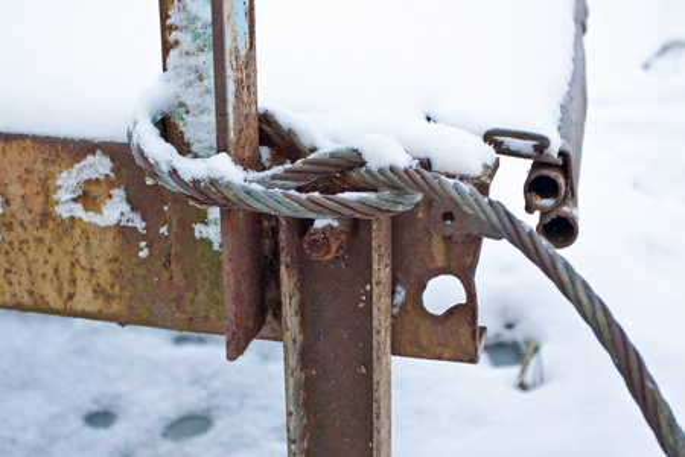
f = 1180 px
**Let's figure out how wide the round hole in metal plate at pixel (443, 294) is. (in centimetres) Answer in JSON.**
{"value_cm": 3.0}

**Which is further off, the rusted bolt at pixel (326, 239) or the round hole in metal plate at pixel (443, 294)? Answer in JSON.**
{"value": "round hole in metal plate"}

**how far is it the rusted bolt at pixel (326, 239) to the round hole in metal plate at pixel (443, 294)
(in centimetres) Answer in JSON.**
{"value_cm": 27.5}

